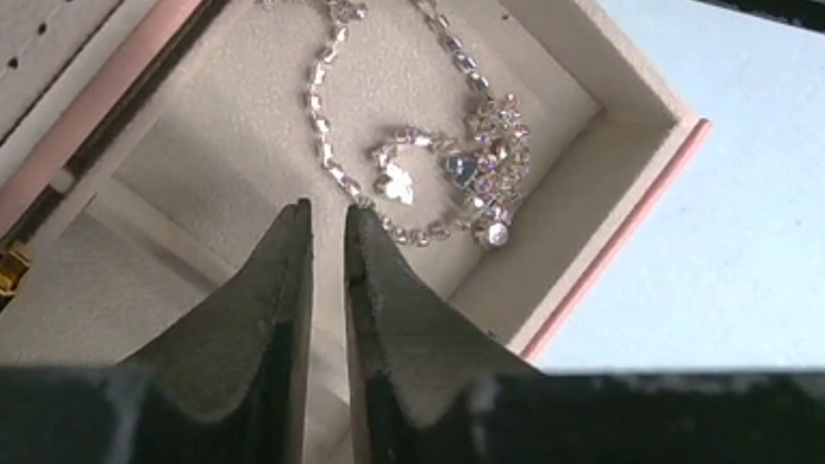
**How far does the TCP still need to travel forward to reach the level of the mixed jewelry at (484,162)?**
That'd be 2.5cm.

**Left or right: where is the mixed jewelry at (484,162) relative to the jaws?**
Right, judging by the image.

